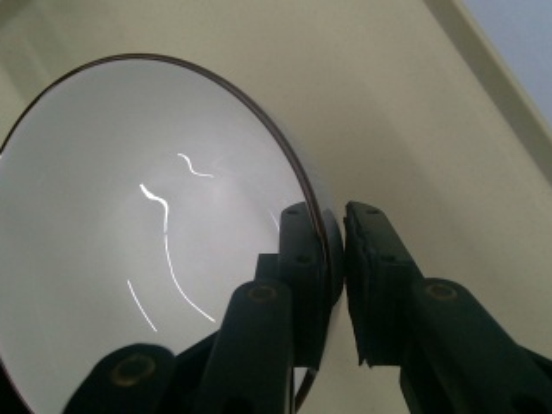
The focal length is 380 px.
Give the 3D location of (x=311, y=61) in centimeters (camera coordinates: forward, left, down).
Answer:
(18.9, -1.8, -7.4)

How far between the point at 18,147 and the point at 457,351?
0.13 metres

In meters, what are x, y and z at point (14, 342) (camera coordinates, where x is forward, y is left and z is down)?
(0.135, 0.091, 0.047)

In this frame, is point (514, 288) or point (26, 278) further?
point (514, 288)

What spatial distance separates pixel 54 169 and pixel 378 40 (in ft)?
0.49

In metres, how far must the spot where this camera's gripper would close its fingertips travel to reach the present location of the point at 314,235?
0.03

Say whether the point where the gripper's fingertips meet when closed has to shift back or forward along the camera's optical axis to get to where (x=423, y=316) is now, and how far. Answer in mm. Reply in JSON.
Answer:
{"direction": "back", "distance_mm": 51}

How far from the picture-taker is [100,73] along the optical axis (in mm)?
95

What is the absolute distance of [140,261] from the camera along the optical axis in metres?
0.14

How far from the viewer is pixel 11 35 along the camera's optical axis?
229 millimetres

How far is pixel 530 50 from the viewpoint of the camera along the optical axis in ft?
0.54

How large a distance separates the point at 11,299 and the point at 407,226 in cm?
16.3

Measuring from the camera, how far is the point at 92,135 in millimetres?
108

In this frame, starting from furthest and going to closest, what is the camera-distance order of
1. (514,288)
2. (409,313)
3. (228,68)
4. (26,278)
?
1. (228,68)
2. (514,288)
3. (26,278)
4. (409,313)

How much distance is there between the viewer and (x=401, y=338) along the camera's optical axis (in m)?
0.07

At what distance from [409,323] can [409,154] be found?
0.13 m

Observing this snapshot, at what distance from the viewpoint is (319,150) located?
0.617 feet

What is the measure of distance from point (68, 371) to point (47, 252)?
0.150ft

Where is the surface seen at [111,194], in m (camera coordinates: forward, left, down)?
(0.130, 0.056, -0.004)

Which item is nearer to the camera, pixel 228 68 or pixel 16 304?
pixel 16 304

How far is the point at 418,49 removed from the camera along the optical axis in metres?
0.17

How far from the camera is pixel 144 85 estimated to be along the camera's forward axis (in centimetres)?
9.6

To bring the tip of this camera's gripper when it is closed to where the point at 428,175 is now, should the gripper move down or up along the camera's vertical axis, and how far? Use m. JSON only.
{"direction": "up", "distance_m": 0.022}

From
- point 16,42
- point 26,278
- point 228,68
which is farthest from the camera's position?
point 16,42

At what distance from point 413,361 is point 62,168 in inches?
4.32

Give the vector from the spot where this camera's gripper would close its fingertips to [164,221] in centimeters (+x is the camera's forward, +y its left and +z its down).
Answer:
(2.8, 5.6, -0.1)

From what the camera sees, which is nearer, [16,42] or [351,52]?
[351,52]
